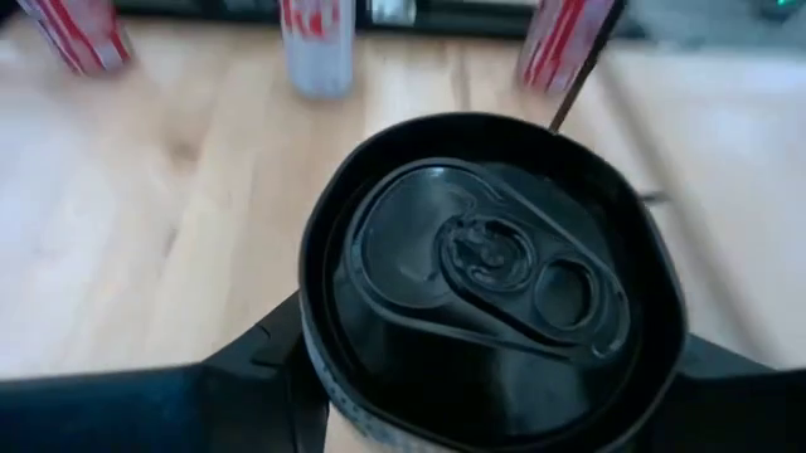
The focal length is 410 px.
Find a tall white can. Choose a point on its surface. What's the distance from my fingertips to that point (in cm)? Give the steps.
Where the fingertips would meet: pixel (441, 297), depth ≈ 10.9 cm
Tall white can: pixel (317, 20), depth ≈ 33.6 cm
Forward = object depth - fingertip depth = 33.6 - 10.9 = 22.7 cm
Right of the fingertips ≈ -8.0 cm
Down from the fingertips ≈ -18.9 cm
Distance = √(forward² + right² + down²) = √(22.7² + (-8.0)² + (-18.9)²) = 30.6 cm
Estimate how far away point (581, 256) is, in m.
0.07
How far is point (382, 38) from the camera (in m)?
0.49
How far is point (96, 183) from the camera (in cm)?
32.9
